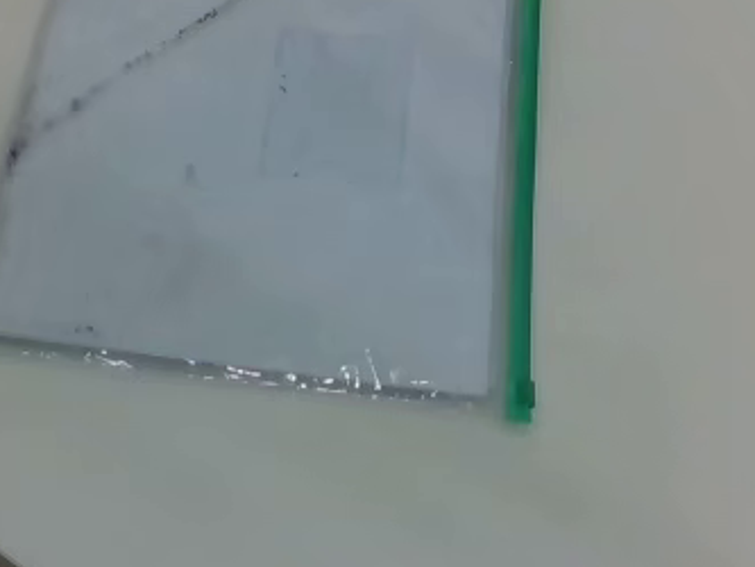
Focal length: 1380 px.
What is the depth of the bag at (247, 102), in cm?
63.3
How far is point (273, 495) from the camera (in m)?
0.53
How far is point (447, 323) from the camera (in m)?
0.57
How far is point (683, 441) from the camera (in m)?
0.55
